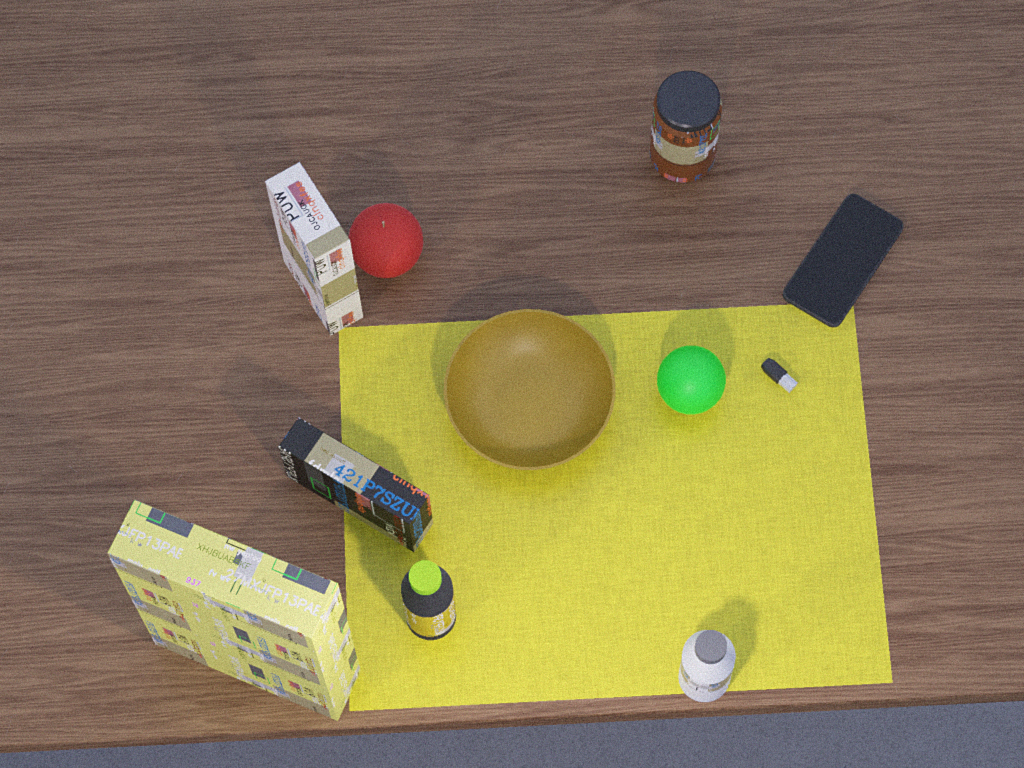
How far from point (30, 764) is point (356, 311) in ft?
3.402

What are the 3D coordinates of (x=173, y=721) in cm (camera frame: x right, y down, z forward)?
(-32.8, 32.7, 256.5)

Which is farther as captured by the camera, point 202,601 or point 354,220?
point 354,220

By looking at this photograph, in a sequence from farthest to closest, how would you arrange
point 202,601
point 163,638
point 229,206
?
point 229,206
point 163,638
point 202,601

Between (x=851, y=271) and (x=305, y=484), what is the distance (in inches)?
23.62

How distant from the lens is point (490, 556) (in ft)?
8.595

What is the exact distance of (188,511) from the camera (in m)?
2.641

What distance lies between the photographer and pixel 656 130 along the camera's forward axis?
2684 mm

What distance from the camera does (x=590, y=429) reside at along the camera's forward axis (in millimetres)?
2640

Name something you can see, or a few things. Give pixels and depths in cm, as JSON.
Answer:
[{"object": "ball", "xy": [691, 379], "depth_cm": 261.1}, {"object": "plug", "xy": [778, 374], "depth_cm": 267.0}]

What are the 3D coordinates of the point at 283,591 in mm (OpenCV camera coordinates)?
(-198, 180, 2293)

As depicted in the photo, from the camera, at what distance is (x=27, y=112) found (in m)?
2.800

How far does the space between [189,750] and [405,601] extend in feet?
3.322

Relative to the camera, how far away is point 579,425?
2.655m

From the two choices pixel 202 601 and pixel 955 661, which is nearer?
pixel 202 601

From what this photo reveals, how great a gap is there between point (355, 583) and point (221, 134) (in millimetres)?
516

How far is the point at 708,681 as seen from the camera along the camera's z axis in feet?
8.169

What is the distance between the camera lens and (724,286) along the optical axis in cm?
271.9
